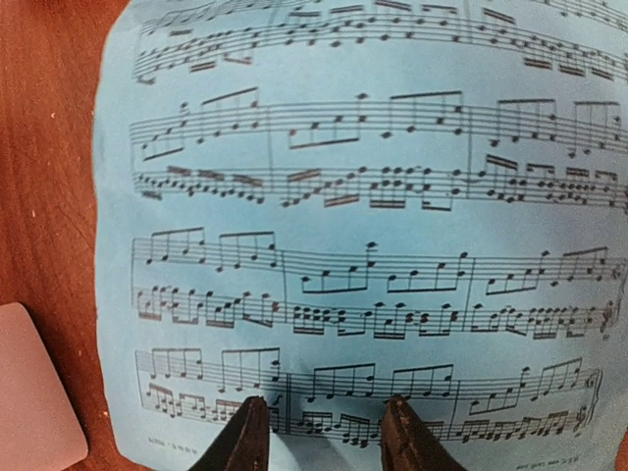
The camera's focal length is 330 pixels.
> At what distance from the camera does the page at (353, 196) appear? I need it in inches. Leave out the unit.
3.7
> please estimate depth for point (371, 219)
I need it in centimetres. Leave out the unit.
9.2
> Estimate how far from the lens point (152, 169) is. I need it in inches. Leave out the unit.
4.1
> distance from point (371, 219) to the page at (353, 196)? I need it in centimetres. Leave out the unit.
0.8
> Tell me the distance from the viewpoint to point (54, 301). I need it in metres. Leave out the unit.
0.114
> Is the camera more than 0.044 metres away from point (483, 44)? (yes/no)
Yes.
